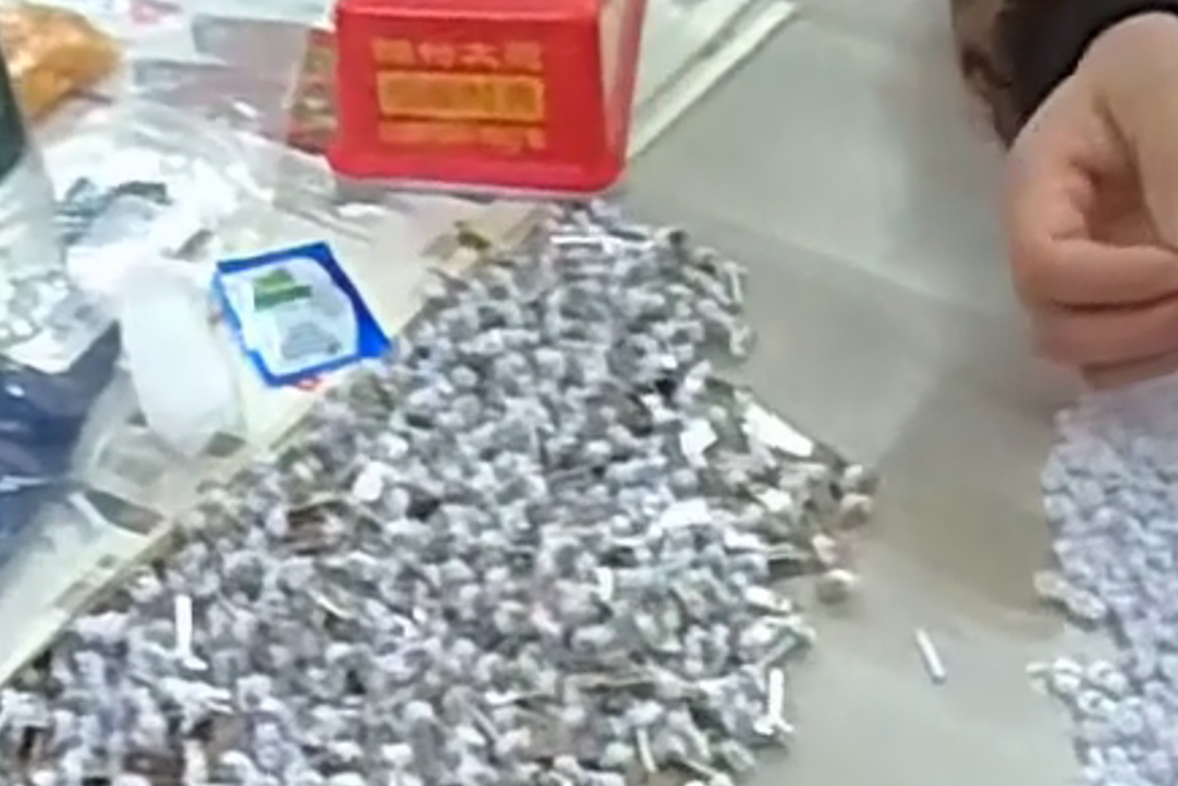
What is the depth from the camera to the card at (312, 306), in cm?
55.9
